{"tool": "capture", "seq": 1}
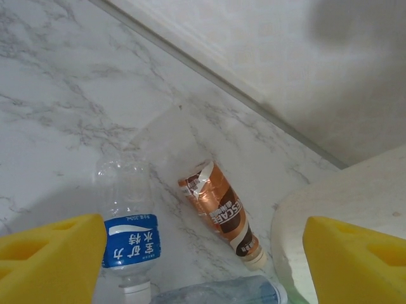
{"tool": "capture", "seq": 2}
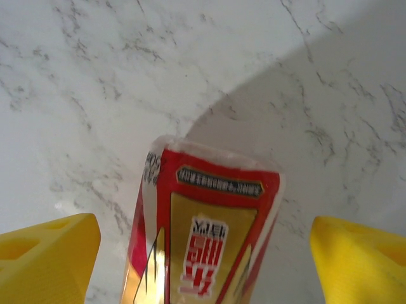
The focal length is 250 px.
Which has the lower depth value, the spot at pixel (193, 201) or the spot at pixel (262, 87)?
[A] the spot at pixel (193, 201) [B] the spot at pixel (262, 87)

[A]

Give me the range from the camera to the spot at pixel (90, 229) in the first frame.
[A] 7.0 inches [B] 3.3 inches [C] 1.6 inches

[B]

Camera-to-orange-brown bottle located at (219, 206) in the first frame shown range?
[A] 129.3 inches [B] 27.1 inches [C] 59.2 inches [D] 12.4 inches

[D]

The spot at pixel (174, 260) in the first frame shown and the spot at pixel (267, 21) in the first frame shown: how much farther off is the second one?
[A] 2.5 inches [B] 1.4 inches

[A]

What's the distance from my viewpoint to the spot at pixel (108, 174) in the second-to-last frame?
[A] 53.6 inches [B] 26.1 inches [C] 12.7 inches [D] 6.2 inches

[C]

